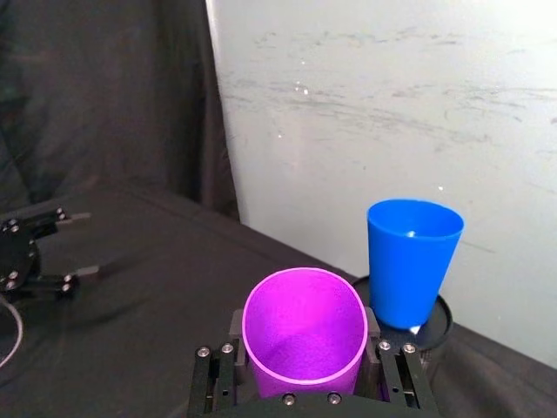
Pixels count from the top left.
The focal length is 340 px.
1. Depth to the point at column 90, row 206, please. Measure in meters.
The point at column 90, row 206 sits about 0.68 meters away.
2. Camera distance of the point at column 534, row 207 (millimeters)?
Depth: 516 millimeters.
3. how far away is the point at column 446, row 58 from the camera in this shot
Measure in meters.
I'd estimate 0.53 meters.
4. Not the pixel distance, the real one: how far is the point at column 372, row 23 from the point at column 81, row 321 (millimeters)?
Around 635 millimeters.
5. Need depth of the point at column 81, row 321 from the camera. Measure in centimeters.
It's 40 centimeters away.
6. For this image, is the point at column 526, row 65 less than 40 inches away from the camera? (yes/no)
Yes
